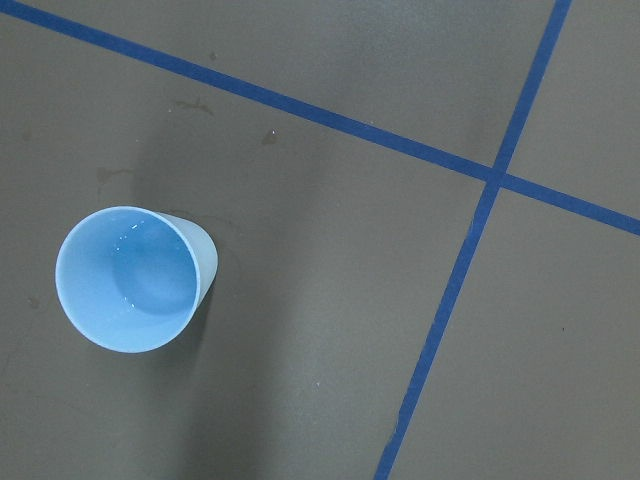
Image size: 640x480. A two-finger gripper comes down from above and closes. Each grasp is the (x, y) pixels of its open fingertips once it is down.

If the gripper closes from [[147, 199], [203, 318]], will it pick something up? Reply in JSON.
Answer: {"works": true}

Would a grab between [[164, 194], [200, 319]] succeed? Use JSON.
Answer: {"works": true}

